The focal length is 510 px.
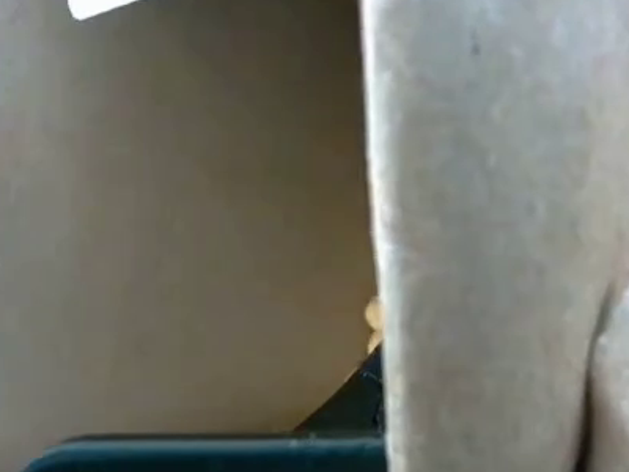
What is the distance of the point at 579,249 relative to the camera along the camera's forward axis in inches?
2.29

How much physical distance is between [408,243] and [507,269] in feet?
0.040

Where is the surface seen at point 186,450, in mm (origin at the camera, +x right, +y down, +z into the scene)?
(-9, 15, 36)

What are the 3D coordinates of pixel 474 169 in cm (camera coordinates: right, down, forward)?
(1.8, -0.7, 5.4)

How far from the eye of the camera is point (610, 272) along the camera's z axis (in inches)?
2.38

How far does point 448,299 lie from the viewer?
5.6cm

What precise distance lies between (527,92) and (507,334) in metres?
0.028

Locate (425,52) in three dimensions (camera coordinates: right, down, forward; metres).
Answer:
(0.011, -0.019, 0.051)

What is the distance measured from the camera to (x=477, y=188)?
55mm

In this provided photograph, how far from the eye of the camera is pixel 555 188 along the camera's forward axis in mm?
57

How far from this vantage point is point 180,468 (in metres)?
0.037

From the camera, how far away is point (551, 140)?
0.056m

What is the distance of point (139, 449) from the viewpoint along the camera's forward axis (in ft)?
0.121

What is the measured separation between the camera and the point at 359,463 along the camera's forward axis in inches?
1.37
